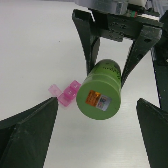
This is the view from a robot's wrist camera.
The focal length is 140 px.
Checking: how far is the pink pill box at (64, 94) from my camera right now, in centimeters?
43.3
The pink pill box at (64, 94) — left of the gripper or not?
yes
